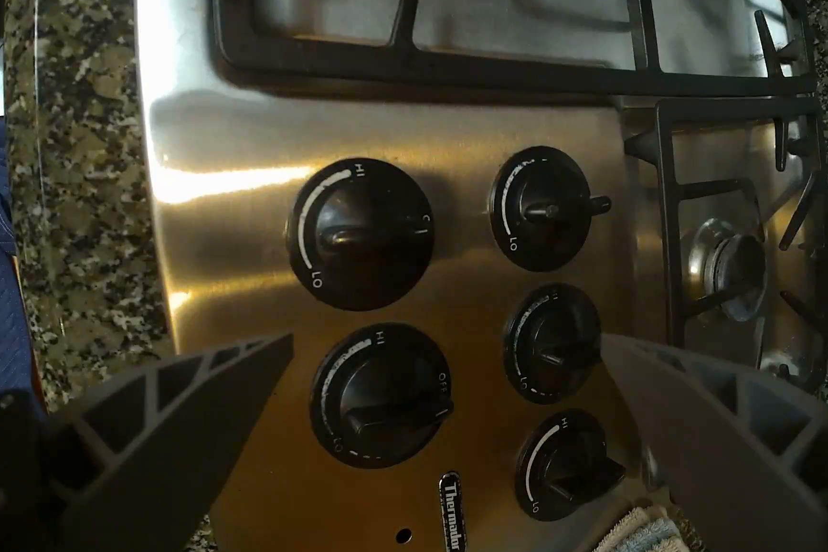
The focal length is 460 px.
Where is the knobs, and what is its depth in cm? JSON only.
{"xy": [378, 397], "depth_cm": 20.2}
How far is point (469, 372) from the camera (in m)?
0.234
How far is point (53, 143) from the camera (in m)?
0.162
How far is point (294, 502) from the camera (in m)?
0.195
